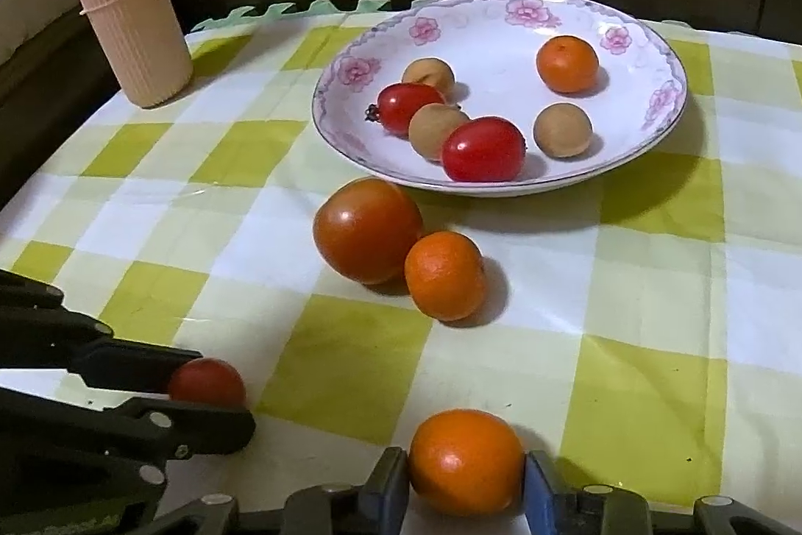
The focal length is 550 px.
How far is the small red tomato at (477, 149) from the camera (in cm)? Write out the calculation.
Real size ~ 3.5 cm
Endpoints: (441, 149), (524, 149)
Size in the image = 524 - 441 = 83 px
Distance = focal length * real size / size in the image = 550 * 3.5 / 83 = 23.2 cm
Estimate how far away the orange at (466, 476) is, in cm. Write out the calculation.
Real size ~ 2.8 cm
Endpoints: (466, 409), (466, 514)
Size in the image = 514 - 409 = 105 px
Distance = focal length * real size / size in the image = 550 * 2.8 / 105 = 14.7 cm
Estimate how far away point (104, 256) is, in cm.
25.5
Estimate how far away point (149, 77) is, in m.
0.311
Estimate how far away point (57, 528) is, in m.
0.087
